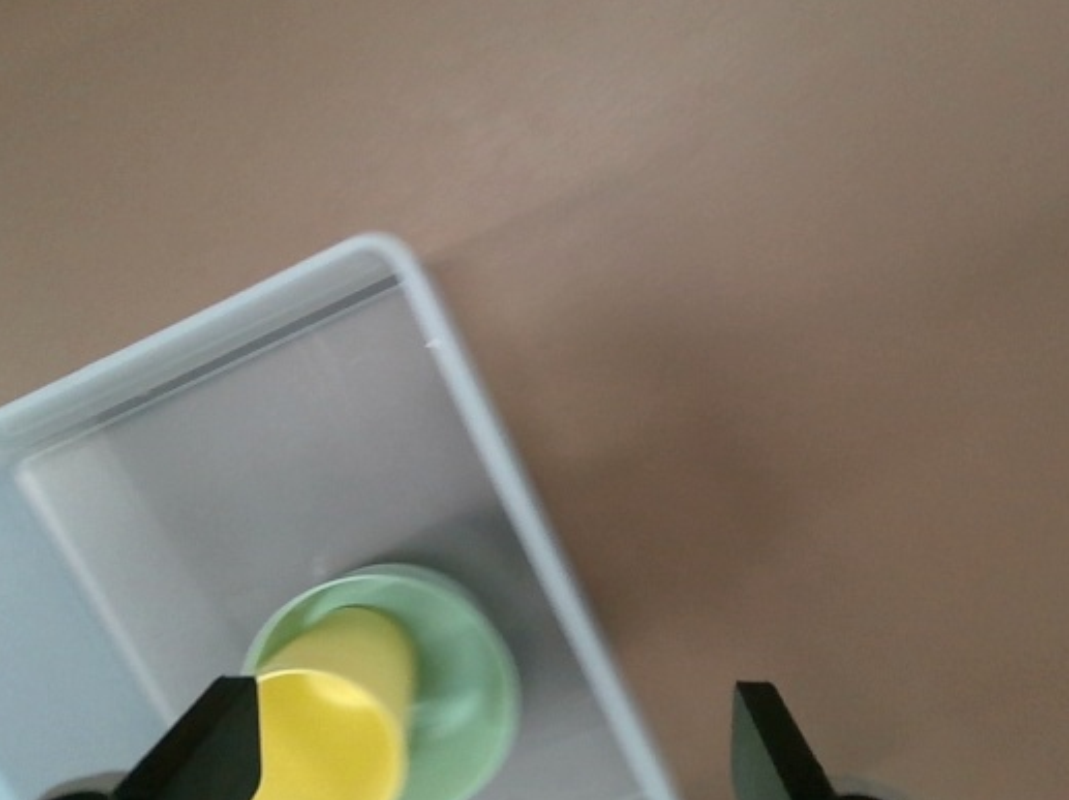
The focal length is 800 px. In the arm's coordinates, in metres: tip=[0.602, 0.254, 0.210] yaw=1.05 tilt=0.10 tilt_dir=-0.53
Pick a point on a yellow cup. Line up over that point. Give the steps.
Yellow cup: at (340, 687)
Where the gripper would land: (528, 437)
Gap right in the image ≈ -0.069 m
Gap up in the image ≈ -0.070 m
Image right, in the arm's axes = (cos(yaw), sin(yaw)) = (cos(1.05), sin(1.05)) = (0.498, 0.867)
Image up, in the arm's axes = (-sin(yaw), cos(yaw)) = (-0.867, 0.498)
Move = gap right × image right + gap up × image up = -0.069 × (0.498, 0.867) + (-0.070) × (-0.867, 0.498) = (0.026, -0.095) m
Target = tip + move = (0.602, 0.254) + (0.026, -0.095) = (0.628, 0.159) m
Distance to move = √(0.026² + (-0.095)²) = 0.098 m
Lined up before moving (within 0.02 m)? 0.098 ≥ 0.02, so no
